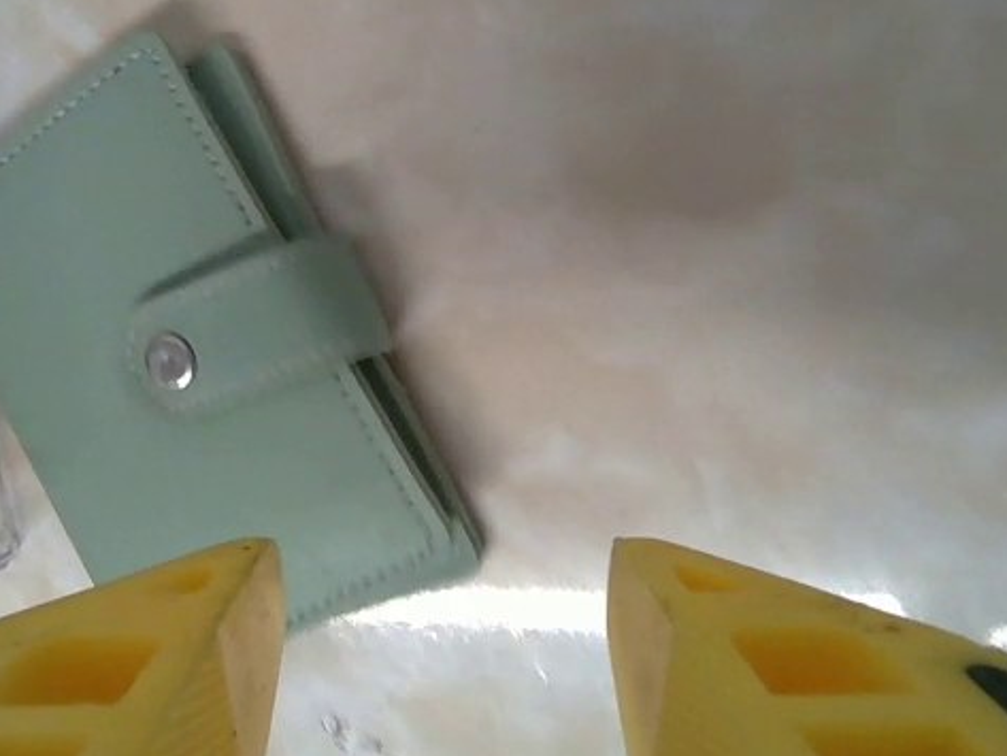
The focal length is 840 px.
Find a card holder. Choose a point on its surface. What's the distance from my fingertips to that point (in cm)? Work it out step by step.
Where the fingertips would meet: pixel (446, 579), depth ≈ 9.3 cm
Card holder: pixel (188, 341), depth ≈ 14.3 cm
Forward = object depth - fingertip depth = 14.3 - 9.3 = 5.0 cm
Right of the fingertips ≈ -4.4 cm
Down from the fingertips ≈ -2.2 cm
Straight-line distance = √(forward² + right² + down²) = √(5.0² + (-4.4)² + (-2.2)²) = 7.0 cm
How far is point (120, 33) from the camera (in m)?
0.160
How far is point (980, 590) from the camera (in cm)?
12.0
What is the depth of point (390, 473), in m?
0.143
